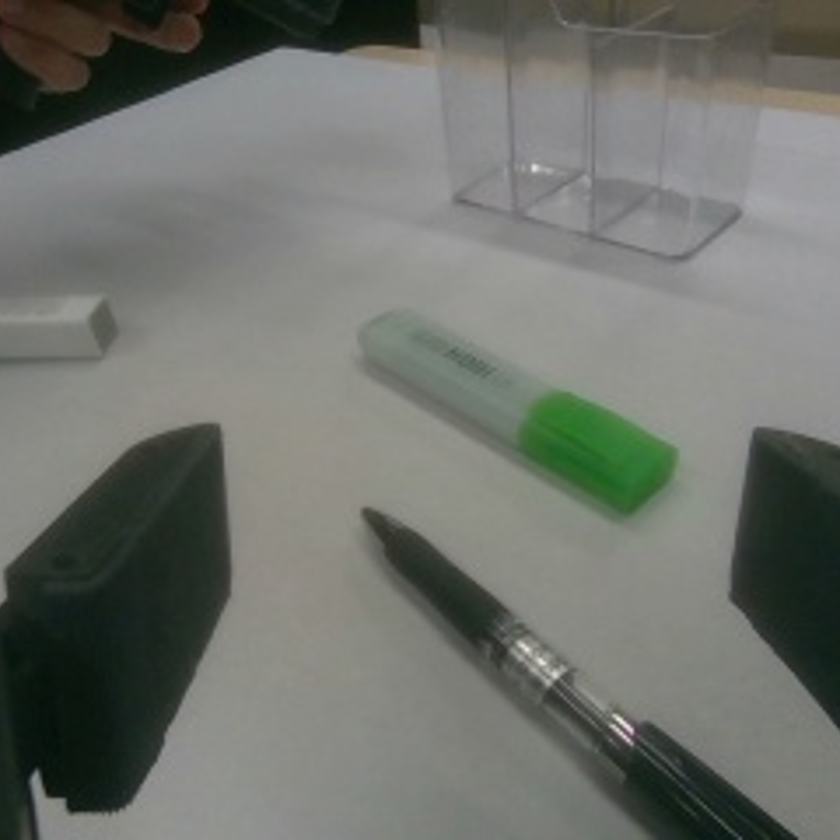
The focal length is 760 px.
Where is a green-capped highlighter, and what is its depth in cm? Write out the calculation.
Position in the image: (565, 428)
Endpoints: (497, 437), (531, 376)
Size in the image = √((531 − 497)² + (437 − 376)²) = 70 px
Real size ≈ 2.2 cm
Depth = focal length × real size ÷ size in the image = 760 × 2.2 ÷ 70 = 23.9 cm
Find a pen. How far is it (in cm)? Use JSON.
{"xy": [666, 778], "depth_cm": 14.6}
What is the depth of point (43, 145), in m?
0.522
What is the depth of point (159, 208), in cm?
41.6
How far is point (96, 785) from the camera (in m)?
0.069
